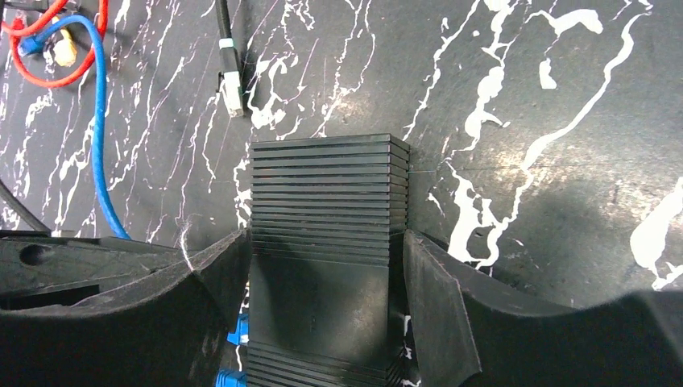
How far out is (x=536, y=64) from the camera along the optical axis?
0.430 feet

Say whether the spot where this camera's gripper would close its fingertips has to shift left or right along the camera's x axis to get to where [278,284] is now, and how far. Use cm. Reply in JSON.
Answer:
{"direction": "left", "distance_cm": 2.0}

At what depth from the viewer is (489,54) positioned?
0.14 m

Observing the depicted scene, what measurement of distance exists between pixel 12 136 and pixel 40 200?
0.11 metres

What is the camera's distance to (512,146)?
13.4 centimetres

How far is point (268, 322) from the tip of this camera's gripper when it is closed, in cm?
4.5

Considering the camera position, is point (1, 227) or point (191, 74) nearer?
point (191, 74)

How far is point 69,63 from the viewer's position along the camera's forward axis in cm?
33.0

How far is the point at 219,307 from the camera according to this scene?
111 mm

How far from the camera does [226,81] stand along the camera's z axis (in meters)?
0.20

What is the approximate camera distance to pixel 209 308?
103mm

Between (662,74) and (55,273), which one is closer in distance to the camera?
(662,74)

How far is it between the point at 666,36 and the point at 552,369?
4.90 inches

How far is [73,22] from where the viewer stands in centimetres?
29.6

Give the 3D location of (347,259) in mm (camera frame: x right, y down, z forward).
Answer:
(2, 24, 137)

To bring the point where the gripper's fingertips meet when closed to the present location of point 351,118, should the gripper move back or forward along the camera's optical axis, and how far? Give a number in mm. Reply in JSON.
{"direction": "forward", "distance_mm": 22}

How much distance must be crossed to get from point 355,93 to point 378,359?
119 mm

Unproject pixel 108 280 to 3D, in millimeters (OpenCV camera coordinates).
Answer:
(-100, 35, 148)

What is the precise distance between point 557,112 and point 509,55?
2.9 centimetres

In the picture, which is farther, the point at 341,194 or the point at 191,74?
the point at 191,74

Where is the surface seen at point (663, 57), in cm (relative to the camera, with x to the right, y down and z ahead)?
(10.5, -4.5, 11.3)

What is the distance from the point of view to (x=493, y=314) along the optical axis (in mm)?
62

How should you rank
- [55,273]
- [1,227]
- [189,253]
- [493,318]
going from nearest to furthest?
1. [493,318]
2. [55,273]
3. [189,253]
4. [1,227]

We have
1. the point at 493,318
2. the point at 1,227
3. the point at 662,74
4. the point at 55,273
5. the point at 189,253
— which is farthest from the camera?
the point at 1,227

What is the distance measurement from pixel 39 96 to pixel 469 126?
0.44 m

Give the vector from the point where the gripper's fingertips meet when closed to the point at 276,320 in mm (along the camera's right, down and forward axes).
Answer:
(-21, 36, 3)

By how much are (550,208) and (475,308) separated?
78mm
